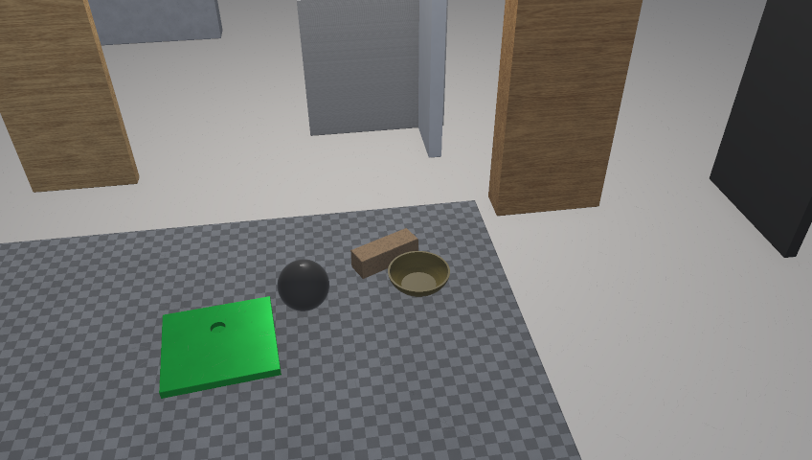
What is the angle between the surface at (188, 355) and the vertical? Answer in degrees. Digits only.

90

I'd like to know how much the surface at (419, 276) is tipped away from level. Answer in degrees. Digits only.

2

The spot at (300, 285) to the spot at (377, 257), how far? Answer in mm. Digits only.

129

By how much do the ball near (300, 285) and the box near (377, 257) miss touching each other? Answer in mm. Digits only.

54

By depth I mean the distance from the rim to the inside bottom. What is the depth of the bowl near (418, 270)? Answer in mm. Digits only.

23

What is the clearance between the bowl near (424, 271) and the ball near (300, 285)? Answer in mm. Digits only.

78

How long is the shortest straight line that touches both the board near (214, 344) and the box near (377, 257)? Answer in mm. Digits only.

124

